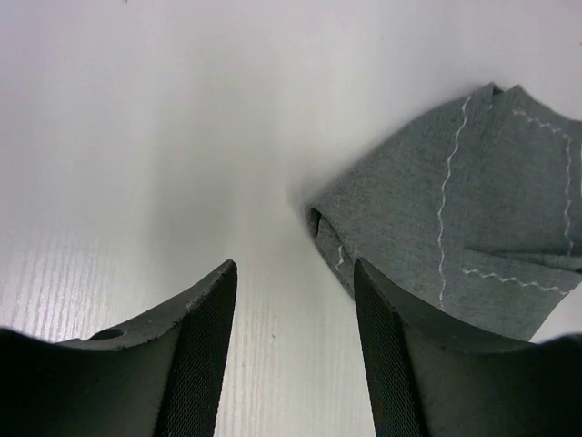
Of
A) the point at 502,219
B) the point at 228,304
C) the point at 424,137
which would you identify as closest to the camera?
the point at 228,304

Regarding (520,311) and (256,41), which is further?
(520,311)

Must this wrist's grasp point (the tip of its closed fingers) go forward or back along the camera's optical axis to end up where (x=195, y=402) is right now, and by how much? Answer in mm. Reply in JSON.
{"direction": "back", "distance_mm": 62}

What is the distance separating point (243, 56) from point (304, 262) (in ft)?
0.483

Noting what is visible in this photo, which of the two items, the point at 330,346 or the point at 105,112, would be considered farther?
the point at 330,346

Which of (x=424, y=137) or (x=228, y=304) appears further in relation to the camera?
(x=424, y=137)

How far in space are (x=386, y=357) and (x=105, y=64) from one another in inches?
8.56

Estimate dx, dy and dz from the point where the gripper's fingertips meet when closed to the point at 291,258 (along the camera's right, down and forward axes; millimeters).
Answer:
(-1, 7, 95)

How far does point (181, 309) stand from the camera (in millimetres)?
91

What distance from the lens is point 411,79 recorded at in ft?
0.999

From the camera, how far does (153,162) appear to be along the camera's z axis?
0.699 feet

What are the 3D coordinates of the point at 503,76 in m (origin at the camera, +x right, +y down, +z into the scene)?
(0.210, -0.146, 0.357)

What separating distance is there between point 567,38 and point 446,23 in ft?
0.639

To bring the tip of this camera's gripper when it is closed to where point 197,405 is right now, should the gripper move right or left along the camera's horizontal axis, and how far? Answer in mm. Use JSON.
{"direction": "left", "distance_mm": 23}

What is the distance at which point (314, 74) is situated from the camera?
0.265 metres

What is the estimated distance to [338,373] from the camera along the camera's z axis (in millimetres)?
252

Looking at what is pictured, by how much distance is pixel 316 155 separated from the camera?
260 millimetres

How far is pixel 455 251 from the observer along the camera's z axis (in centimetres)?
30.0

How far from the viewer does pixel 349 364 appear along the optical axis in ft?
0.842

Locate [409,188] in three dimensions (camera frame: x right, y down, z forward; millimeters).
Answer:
(93, -26, 291)

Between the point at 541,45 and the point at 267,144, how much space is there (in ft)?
1.156

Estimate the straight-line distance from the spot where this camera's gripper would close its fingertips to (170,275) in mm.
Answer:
97

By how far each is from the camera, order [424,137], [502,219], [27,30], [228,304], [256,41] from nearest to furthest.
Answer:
[228,304], [27,30], [256,41], [424,137], [502,219]

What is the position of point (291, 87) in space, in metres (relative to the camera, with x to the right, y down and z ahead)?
(-0.003, -0.095, 0.256)

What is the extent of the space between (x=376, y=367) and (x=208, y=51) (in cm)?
21.6

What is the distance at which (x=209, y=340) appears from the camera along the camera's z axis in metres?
0.101

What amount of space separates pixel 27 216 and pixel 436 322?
0.666 feet
